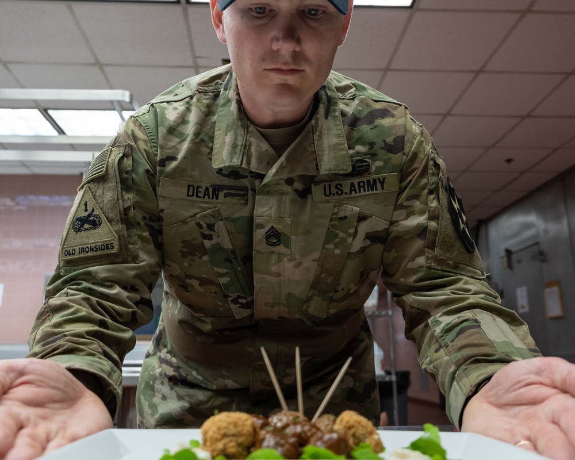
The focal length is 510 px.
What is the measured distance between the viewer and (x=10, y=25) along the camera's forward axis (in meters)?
3.31

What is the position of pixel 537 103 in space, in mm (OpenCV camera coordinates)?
(2033, -1029, 4164)

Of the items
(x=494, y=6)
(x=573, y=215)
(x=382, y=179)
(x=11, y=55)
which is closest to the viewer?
(x=382, y=179)

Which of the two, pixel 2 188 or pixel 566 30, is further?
pixel 2 188

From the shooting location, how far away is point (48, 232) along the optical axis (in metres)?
5.48

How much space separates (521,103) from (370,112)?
11.7 ft

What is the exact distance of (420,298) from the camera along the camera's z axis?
0.97 m

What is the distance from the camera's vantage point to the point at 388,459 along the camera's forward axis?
553mm

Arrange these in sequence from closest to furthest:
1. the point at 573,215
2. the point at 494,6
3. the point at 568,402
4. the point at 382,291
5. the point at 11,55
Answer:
1. the point at 568,402
2. the point at 494,6
3. the point at 11,55
4. the point at 573,215
5. the point at 382,291

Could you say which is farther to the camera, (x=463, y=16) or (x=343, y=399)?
(x=463, y=16)

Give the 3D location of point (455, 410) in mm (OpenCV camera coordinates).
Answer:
(262, 281, 799)

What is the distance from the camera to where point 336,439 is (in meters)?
0.57

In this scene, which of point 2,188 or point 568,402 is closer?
point 568,402

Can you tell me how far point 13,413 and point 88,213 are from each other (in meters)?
0.46

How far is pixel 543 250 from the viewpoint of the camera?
6.05 meters

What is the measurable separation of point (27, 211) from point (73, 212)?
514 cm

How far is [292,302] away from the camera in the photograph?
3.53ft

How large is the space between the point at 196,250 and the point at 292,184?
0.24m

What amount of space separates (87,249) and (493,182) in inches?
228

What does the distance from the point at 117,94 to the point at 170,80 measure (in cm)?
163

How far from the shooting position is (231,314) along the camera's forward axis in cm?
109

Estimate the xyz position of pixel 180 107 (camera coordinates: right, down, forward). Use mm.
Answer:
(-232, -264, 1107)

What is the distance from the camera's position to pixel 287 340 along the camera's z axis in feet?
3.63
